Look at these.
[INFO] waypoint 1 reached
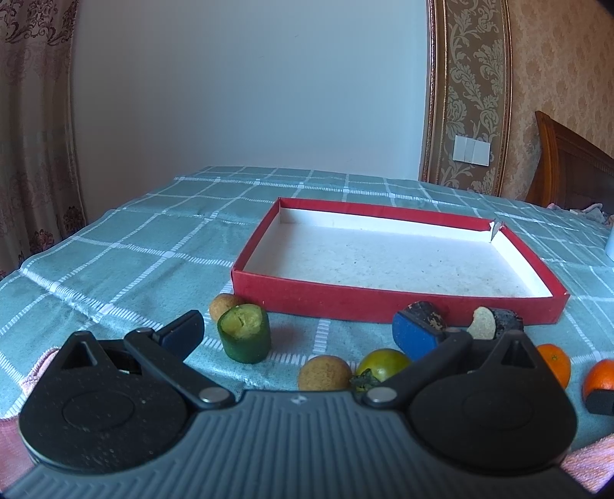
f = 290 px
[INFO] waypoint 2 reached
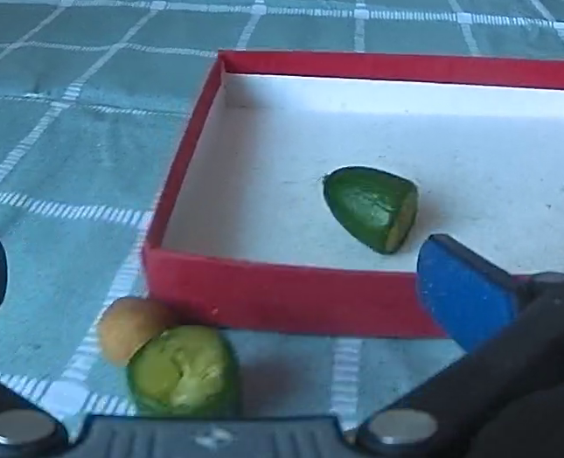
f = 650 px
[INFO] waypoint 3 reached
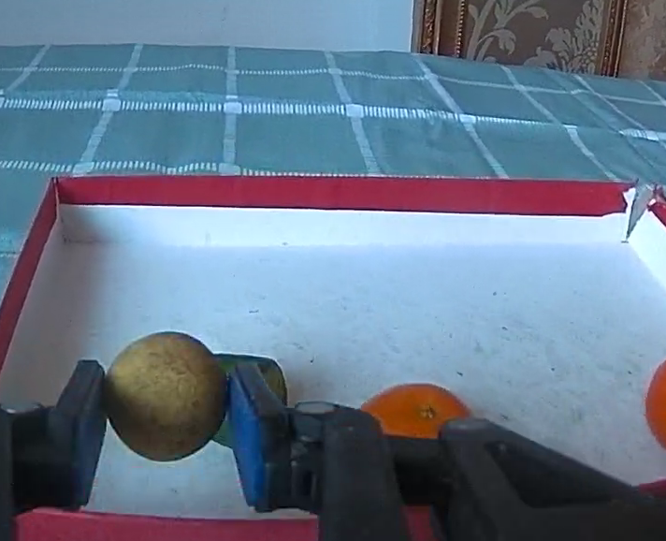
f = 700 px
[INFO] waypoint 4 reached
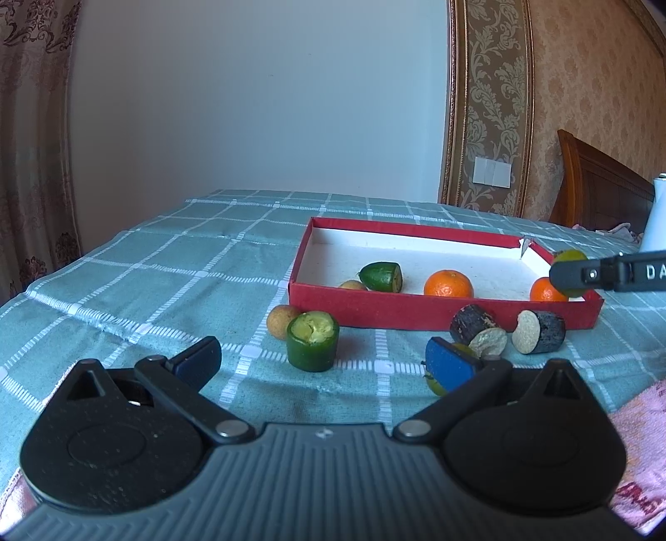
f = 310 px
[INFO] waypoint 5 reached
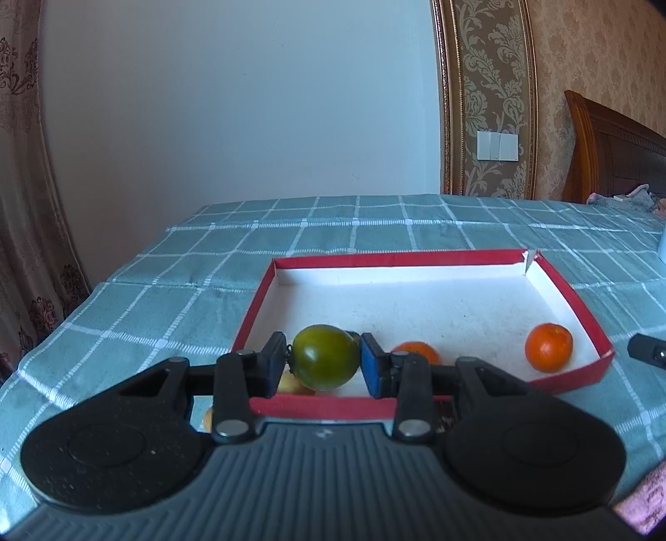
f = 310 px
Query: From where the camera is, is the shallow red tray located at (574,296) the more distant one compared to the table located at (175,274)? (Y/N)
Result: N
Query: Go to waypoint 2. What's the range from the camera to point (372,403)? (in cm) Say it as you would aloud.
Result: twenty-one centimetres
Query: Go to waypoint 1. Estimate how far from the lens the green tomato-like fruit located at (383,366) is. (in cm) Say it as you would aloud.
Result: fourteen centimetres
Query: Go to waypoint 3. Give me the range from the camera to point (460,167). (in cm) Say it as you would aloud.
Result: forty-six centimetres
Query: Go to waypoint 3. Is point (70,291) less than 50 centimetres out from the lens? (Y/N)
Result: Y
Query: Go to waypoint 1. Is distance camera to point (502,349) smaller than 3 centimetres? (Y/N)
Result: N
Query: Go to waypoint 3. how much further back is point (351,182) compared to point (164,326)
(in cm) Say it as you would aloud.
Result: six centimetres
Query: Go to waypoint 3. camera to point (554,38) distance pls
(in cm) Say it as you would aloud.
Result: ninety-eight centimetres
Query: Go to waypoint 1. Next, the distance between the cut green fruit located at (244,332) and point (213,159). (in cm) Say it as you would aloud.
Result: eighty-two centimetres
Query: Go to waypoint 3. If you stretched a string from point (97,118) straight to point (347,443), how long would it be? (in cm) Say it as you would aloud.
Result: forty-three centimetres
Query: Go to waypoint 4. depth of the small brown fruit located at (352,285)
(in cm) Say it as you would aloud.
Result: twenty-four centimetres
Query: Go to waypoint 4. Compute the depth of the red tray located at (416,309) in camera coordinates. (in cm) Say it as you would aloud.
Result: twenty-three centimetres
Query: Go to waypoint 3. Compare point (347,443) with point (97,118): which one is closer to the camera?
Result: point (347,443)
